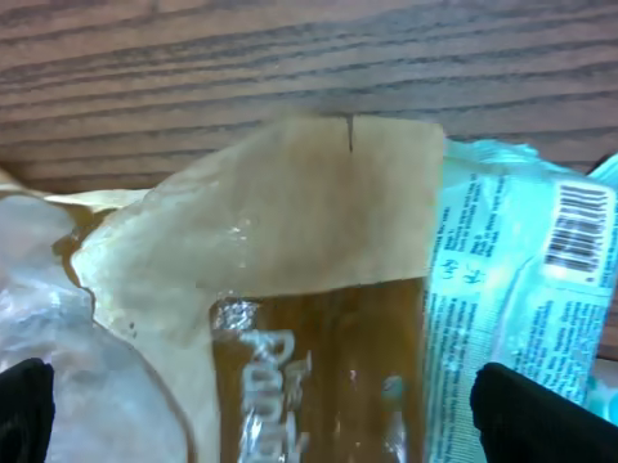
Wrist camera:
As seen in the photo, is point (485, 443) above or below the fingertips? Below
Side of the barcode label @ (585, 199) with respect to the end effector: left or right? Right
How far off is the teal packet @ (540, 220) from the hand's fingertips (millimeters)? 88 mm
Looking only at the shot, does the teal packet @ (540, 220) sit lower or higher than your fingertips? Higher
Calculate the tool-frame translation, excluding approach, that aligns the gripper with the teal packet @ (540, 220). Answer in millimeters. Right 76 mm, up 24 mm
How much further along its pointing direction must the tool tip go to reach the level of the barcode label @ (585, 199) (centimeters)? 4 cm
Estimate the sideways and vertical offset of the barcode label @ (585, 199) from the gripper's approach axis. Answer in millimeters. Right 88 mm, up 30 mm
